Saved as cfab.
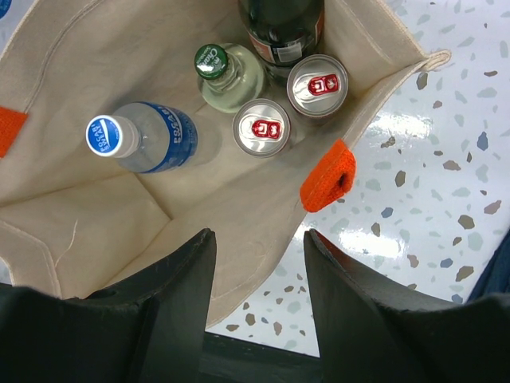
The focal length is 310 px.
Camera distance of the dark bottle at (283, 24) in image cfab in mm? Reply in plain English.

From where the picture was taken, the dark bottle at (283, 24) in image cfab is about 204 mm away.

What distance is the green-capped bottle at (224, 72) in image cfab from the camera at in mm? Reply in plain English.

Measured from the camera, the green-capped bottle at (224, 72) in image cfab is 242 mm away.

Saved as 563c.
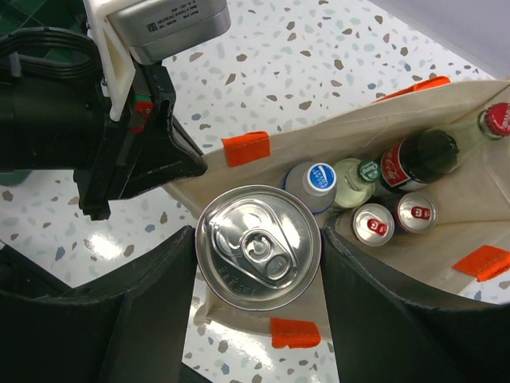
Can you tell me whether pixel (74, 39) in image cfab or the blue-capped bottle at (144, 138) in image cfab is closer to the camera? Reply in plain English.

Looking at pixel (74, 39) in image cfab and the blue-capped bottle at (144, 138) in image cfab, what sits nearer the lens is pixel (74, 39) in image cfab.

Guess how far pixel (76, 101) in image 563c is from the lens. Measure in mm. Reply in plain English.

The z-distance from the camera to pixel (76, 101) in image 563c is 152 mm.

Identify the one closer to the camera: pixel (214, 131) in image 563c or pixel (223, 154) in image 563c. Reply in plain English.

Comparing how far pixel (214, 131) in image 563c and pixel (223, 154) in image 563c are from the camera, the nearer is pixel (223, 154) in image 563c.

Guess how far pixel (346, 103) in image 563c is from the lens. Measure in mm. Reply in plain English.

The distance between the lens and pixel (346, 103) in image 563c is 550 mm.

